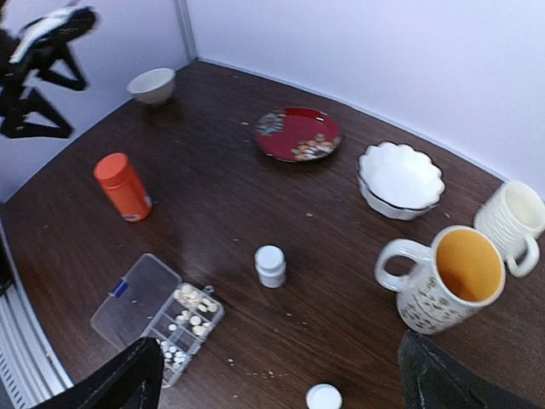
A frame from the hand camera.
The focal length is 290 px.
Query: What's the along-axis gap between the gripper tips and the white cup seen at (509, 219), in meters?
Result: About 0.210 meters
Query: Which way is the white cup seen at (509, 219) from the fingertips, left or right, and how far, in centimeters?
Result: Right: 31.6 centimeters
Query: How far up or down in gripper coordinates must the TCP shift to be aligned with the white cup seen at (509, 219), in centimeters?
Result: Down: 5.7 centimeters
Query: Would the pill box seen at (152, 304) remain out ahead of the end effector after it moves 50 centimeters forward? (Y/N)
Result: N
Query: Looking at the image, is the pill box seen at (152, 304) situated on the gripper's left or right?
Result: Left
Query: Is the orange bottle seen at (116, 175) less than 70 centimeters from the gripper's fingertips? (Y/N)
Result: Y
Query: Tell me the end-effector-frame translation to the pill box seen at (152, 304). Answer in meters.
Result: Left: 0.169 meters; down: 0.176 meters; forward: 0.198 meters
